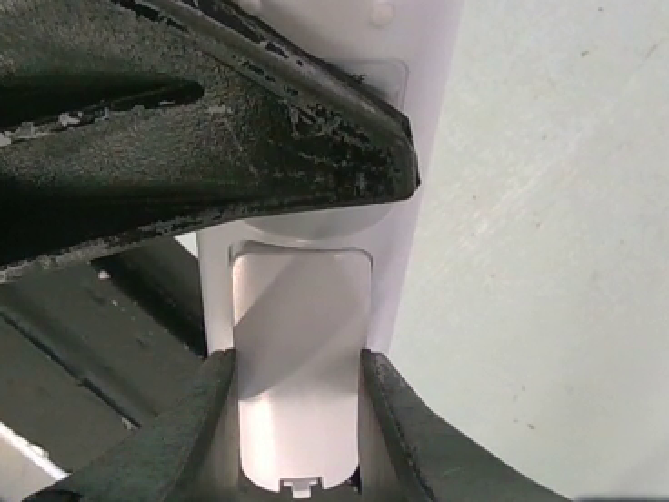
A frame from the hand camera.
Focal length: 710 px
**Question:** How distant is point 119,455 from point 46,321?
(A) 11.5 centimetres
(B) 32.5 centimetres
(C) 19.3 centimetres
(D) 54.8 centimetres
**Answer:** B

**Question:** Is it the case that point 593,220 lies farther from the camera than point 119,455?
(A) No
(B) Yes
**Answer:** B

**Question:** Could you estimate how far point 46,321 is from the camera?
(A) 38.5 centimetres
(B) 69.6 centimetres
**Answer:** A

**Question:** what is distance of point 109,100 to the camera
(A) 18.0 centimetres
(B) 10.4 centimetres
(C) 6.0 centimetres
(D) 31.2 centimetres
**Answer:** B

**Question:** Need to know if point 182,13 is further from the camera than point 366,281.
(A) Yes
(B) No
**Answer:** B

